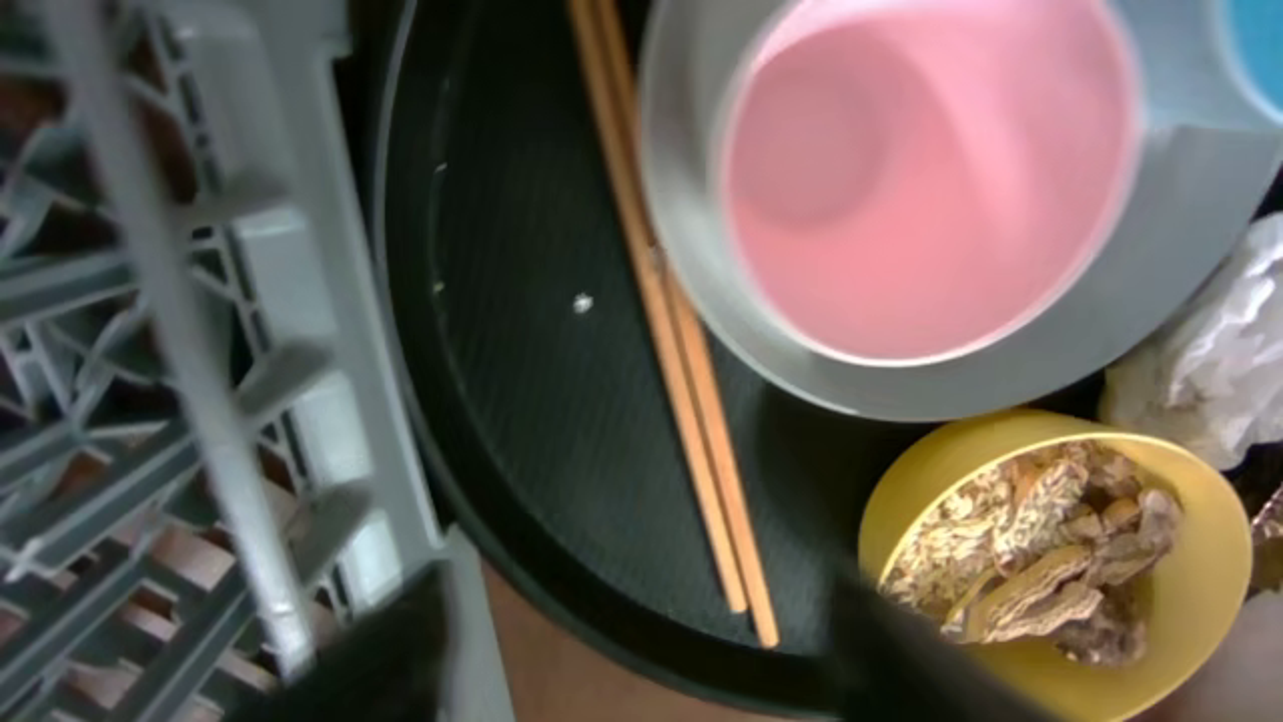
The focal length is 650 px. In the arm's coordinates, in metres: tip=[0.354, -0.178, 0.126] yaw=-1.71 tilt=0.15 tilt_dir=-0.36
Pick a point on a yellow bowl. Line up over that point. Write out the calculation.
Yellow bowl: at (1199, 574)
Going straight down, the gripper lands at: (627, 344)
Offset right in the picture ≈ 0.190 m
Offset up in the picture ≈ -0.067 m
Picture right, in the arm's axes = (cos(yaw), sin(yaw)) = (cos(-1.71), sin(-1.71)) = (-0.139, -0.990)
Picture up, in the arm's axes = (-sin(yaw), cos(yaw)) = (0.990, -0.139)
Move = offset right · picture right + offset up · picture up = 0.190 · (-0.139, -0.990) + (-0.067) · (0.990, -0.139) = (-0.093, -0.179) m
Target = tip + move = (0.354, -0.178) + (-0.093, -0.179) = (0.261, -0.357) m
Distance to move = √((-0.093)² + (-0.179)²) = 0.202 m
Lined up already (within 0.02 m)? 0.202 ≥ 0.02, so no
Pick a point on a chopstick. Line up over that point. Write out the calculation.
Chopstick: at (598, 37)
Going straight down, the gripper lands at: (627, 344)
Offset right in the picture ≈ -0.009 m
Offset up in the picture ≈ 0.094 m
Picture right, in the arm's axes = (cos(yaw), sin(yaw)) = (cos(-1.71), sin(-1.71)) = (-0.139, -0.990)
Picture up, in the arm's axes = (-sin(yaw), cos(yaw)) = (0.990, -0.139)
Move = offset right · picture right + offset up · picture up = -0.009 · (-0.139, -0.990) + 0.094 · (0.990, -0.139) = (0.094, -0.004) m
Target = tip + move = (0.354, -0.178) + (0.094, -0.004) = (0.448, -0.182) m
Distance to move = √(0.094² + (-0.004)²) = 0.094 m
Lined up already (within 0.02 m)? 0.094 ≥ 0.02, so no
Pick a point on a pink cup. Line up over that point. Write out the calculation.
Pink cup: at (929, 153)
Going straight down, the gripper lands at: (627, 344)
Offset right in the picture ≈ 0.082 m
Offset up in the picture ≈ 0.063 m
Picture right, in the arm's axes = (cos(yaw), sin(yaw)) = (cos(-1.71), sin(-1.71)) = (-0.139, -0.990)
Picture up, in the arm's axes = (-sin(yaw), cos(yaw)) = (0.990, -0.139)
Move = offset right · picture right + offset up · picture up = 0.082 · (-0.139, -0.990) + 0.063 · (0.990, -0.139) = (0.051, -0.090) m
Target = tip + move = (0.354, -0.178) + (0.051, -0.090) = (0.405, -0.268) m
Distance to move = √(0.051² + (-0.090)²) = 0.103 m
Lined up already (within 0.02 m)? 0.103 ≥ 0.02, so no
